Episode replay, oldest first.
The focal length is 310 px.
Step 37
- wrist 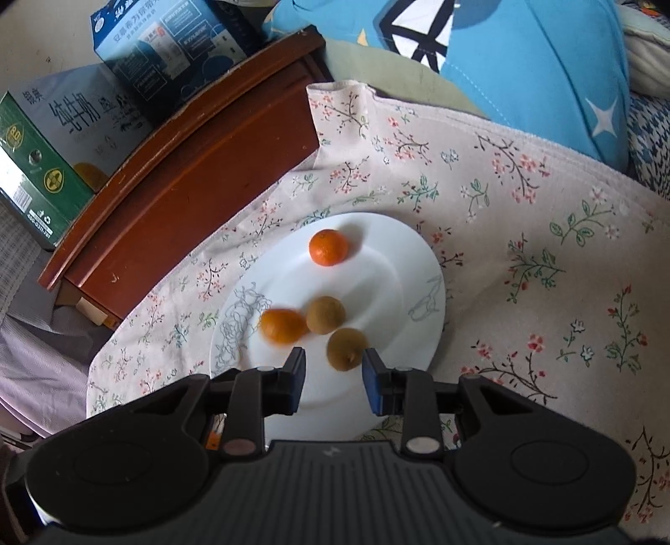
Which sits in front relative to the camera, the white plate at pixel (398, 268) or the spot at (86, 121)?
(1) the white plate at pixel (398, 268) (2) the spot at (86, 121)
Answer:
1
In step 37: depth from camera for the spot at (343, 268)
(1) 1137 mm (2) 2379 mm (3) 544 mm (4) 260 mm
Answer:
4
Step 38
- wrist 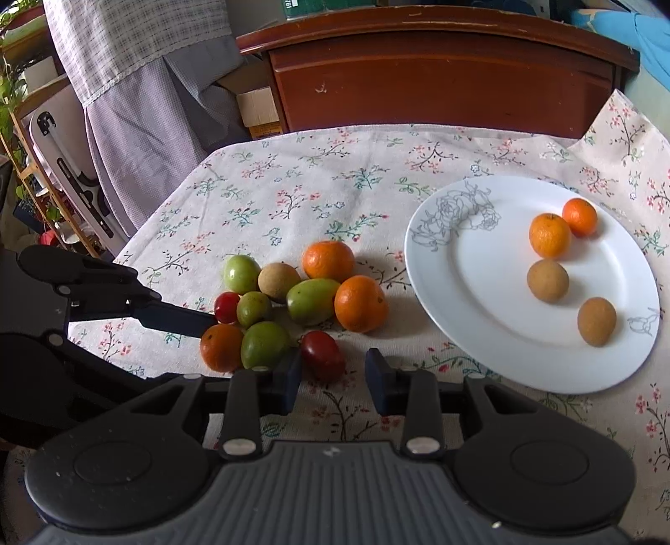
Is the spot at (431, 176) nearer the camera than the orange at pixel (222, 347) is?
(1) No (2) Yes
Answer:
1
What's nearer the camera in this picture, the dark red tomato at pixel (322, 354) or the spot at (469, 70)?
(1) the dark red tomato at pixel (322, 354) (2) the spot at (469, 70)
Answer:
1
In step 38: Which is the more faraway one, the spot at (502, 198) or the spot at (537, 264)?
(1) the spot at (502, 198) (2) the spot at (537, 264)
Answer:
1
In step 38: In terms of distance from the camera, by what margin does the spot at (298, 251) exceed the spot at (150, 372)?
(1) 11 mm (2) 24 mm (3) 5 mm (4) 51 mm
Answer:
4
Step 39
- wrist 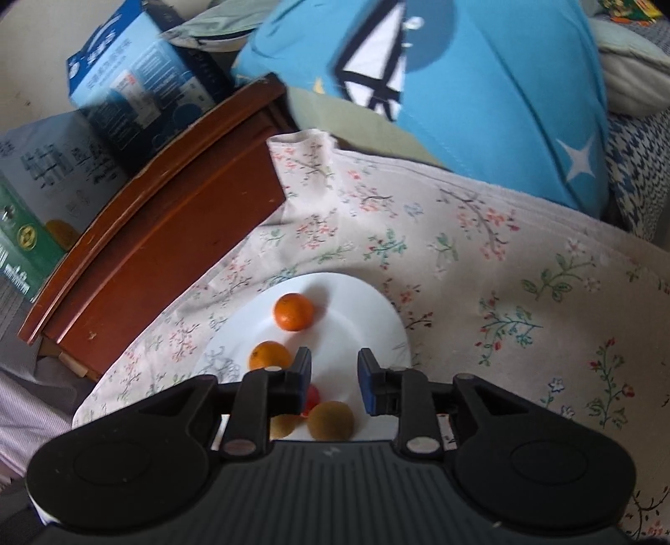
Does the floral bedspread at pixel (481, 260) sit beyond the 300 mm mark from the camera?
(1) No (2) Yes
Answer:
1
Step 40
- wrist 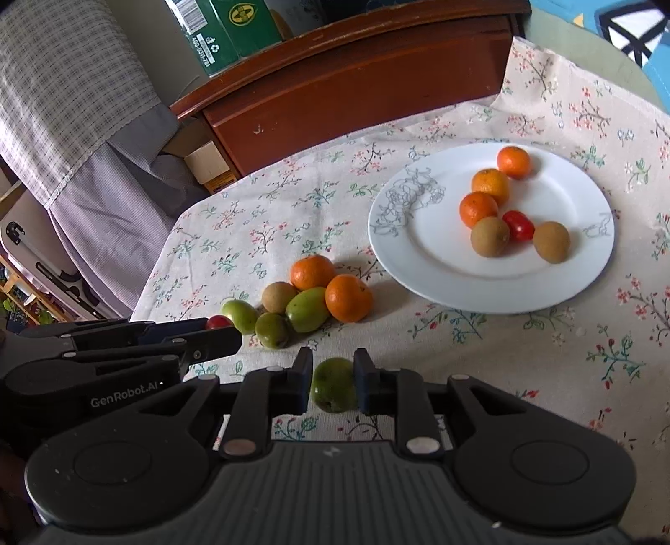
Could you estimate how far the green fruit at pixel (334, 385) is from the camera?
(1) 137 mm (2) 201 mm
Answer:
1
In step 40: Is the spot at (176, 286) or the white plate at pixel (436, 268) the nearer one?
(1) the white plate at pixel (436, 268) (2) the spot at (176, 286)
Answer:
1
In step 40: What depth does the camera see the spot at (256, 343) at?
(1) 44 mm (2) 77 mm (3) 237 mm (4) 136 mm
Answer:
3
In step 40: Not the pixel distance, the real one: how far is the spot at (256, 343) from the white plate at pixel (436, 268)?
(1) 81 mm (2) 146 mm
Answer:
2
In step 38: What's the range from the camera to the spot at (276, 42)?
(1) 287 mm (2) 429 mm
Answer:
1
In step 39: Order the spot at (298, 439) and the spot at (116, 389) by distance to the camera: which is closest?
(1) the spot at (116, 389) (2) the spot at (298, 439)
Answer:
2
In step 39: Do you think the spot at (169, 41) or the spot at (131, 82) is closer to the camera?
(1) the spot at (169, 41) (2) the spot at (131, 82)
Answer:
1
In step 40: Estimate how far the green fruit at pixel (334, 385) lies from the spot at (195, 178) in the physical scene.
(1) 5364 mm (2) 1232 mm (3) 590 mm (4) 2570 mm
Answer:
3
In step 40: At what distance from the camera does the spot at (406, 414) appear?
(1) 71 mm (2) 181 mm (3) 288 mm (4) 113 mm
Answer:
1
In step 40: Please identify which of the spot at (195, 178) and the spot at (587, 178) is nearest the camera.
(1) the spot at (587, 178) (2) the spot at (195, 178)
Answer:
1
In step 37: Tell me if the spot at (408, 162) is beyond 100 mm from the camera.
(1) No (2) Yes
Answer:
2
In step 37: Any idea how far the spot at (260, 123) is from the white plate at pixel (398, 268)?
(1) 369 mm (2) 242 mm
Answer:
2
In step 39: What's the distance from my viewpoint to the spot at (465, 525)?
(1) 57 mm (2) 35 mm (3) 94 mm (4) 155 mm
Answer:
2
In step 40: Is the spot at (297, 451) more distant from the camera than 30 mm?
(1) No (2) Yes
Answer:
2
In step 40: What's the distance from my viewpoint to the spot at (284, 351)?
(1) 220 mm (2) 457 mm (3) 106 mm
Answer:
1
